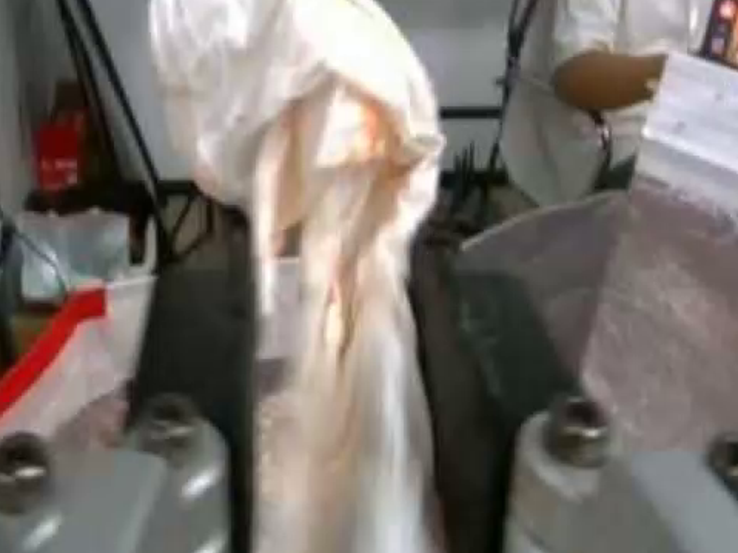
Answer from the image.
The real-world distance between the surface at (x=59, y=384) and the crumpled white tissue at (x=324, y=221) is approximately 0.104 m.
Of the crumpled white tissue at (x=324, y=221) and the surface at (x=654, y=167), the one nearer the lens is the crumpled white tissue at (x=324, y=221).
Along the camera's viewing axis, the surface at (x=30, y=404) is 0.188 m out.
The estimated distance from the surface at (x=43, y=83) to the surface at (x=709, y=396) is 2.676 m.
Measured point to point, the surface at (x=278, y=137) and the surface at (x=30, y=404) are 0.102 m apart.
